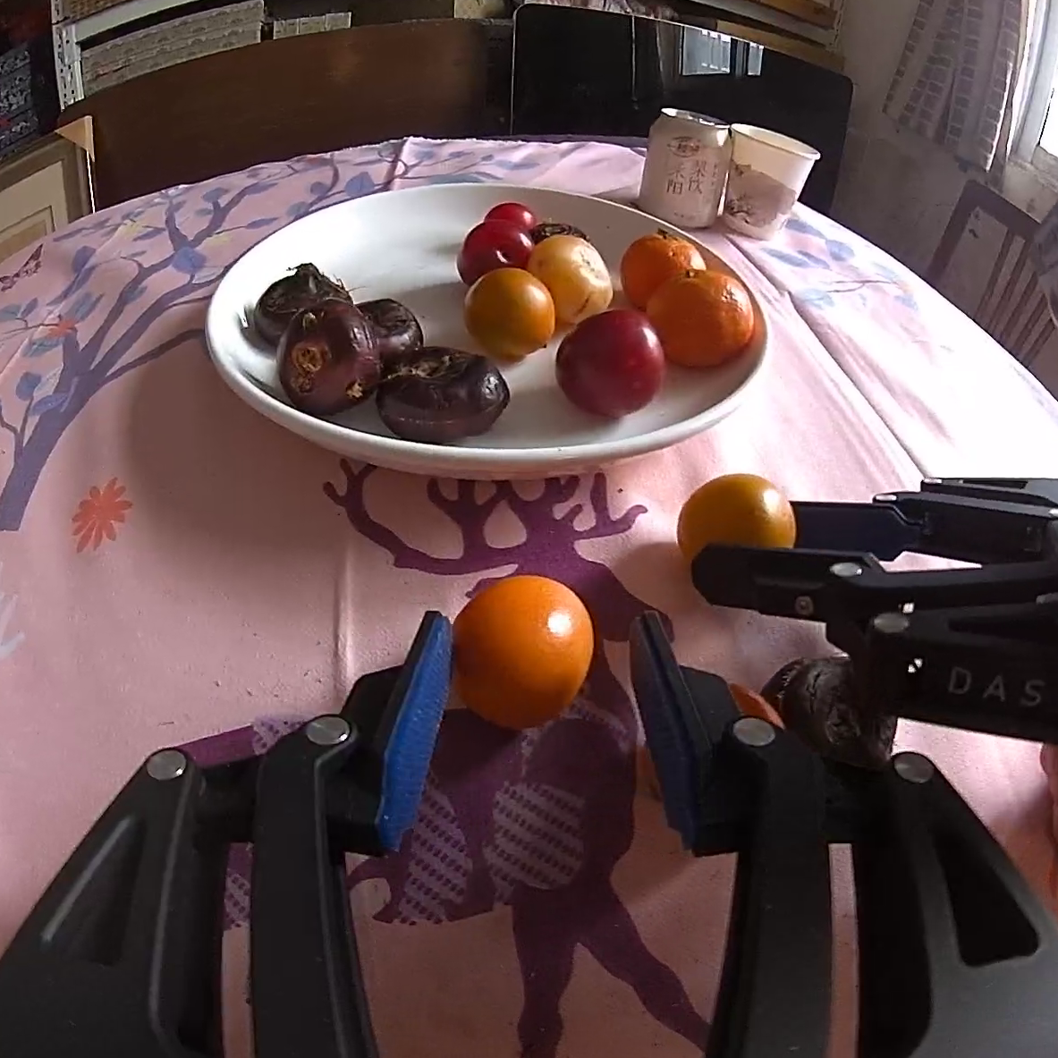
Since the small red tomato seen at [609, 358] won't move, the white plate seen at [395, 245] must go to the right in the image to meet it.
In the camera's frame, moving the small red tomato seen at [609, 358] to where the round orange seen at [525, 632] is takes 27 mm left, 78 mm down and 62 mm back.
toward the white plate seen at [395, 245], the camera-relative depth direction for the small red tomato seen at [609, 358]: farther
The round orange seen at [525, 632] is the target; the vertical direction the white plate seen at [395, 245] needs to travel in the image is down.
